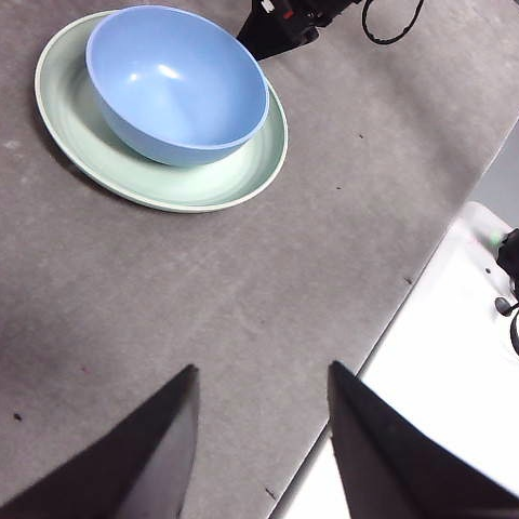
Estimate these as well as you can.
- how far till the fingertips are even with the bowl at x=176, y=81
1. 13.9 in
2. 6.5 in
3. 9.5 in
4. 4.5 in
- 1
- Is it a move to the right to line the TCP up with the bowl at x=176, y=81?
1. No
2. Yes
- 1
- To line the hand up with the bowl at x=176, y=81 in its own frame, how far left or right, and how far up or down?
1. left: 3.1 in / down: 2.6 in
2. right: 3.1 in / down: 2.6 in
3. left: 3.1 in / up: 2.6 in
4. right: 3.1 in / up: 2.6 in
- 3
